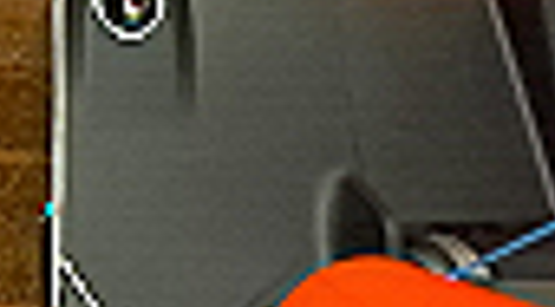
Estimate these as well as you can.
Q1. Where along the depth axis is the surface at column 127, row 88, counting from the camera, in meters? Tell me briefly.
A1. In camera coordinates, the surface at column 127, row 88 has a depth of 0.433 m.

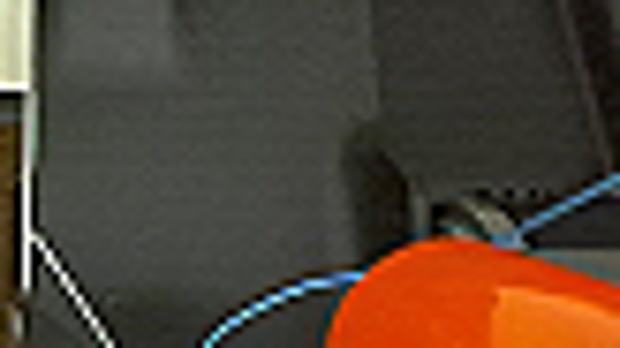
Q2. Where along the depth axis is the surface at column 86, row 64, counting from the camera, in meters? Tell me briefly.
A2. In camera coordinates, the surface at column 86, row 64 has a depth of 0.415 m.

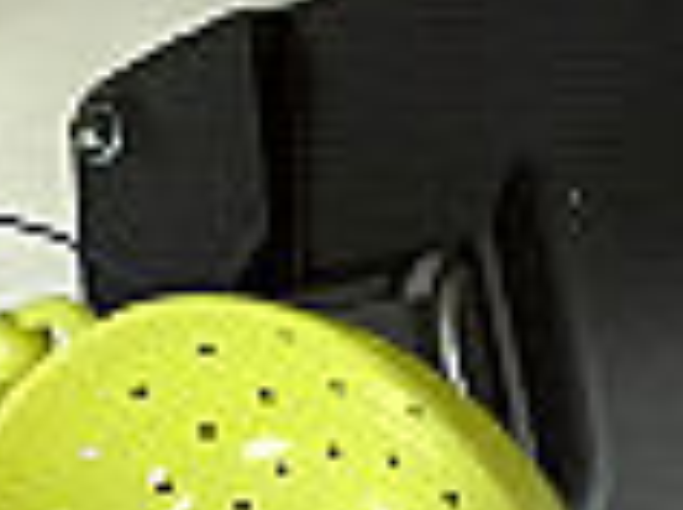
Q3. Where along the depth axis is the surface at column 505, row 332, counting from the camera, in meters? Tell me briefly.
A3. In camera coordinates, the surface at column 505, row 332 has a depth of 0.423 m.

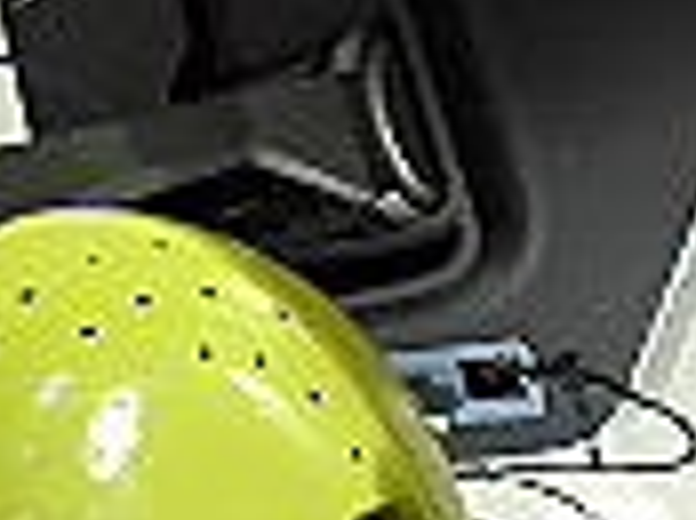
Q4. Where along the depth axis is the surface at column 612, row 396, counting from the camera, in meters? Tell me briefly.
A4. In camera coordinates, the surface at column 612, row 396 has a depth of 0.433 m.

